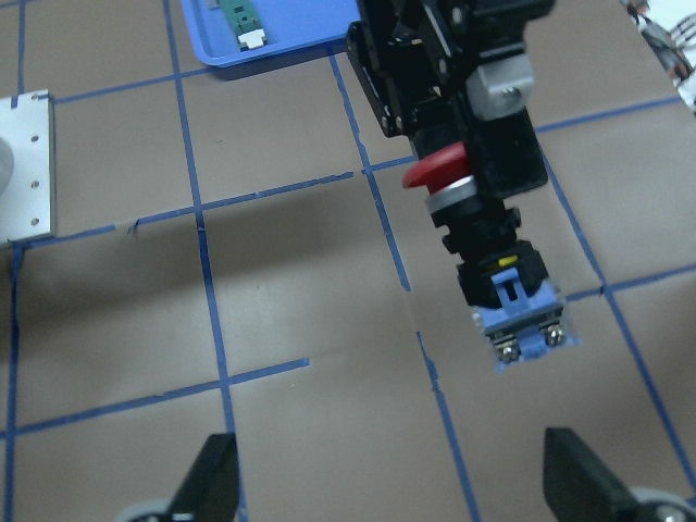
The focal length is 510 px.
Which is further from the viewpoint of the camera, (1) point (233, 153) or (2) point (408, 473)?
(1) point (233, 153)

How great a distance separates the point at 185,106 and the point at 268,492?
547 millimetres

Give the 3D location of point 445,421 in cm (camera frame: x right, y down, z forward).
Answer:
(10.7, 18.0, 56.8)

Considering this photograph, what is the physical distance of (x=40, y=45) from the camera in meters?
0.813

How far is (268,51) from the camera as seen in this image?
0.751 meters

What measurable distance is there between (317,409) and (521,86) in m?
0.479

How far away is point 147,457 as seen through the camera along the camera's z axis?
1.841 ft

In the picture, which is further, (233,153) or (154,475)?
(233,153)

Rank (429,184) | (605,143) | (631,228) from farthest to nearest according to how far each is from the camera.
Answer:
(605,143)
(631,228)
(429,184)

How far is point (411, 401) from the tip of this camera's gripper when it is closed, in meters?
0.433

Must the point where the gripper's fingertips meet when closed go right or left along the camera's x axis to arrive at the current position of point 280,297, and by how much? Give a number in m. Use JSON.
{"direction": "left", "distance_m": 0.099}

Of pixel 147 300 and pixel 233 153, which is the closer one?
pixel 147 300

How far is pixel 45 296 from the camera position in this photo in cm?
64.0

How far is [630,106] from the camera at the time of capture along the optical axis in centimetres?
73.1

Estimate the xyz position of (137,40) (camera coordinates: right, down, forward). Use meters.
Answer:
(-0.341, -0.354, 0.809)

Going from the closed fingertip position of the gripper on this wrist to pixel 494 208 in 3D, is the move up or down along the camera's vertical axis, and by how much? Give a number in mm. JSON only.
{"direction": "up", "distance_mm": 77}

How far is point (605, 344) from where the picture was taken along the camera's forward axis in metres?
0.597

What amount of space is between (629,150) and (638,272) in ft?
0.603

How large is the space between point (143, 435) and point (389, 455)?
27.8 cm

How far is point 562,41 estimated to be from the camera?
0.781 m

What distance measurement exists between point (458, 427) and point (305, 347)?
0.649 ft

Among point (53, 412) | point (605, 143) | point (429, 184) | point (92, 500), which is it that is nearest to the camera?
point (429, 184)

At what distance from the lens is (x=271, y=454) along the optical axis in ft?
1.836

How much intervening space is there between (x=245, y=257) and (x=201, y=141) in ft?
0.648

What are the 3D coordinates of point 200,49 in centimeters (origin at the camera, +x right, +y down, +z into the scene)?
(-22.4, -31.7, 75.6)

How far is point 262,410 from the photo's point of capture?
0.578 metres

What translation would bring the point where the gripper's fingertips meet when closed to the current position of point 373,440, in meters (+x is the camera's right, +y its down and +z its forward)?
(0.014, 0.142, 0.402)
